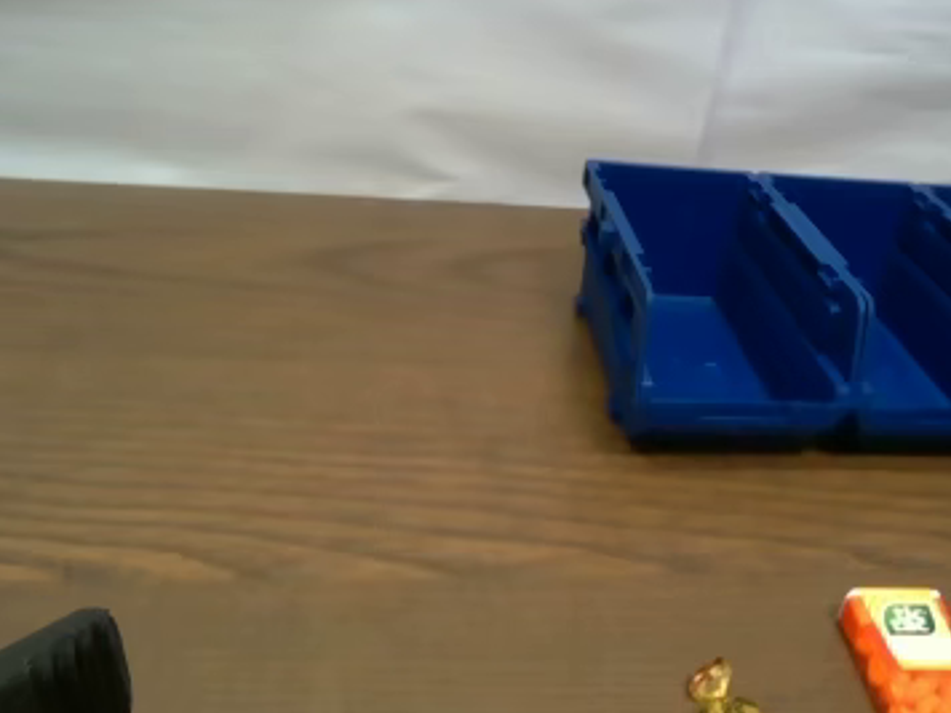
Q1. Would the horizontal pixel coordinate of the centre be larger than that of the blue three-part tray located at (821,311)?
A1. No.

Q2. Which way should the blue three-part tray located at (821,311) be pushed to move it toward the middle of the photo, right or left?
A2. Left.

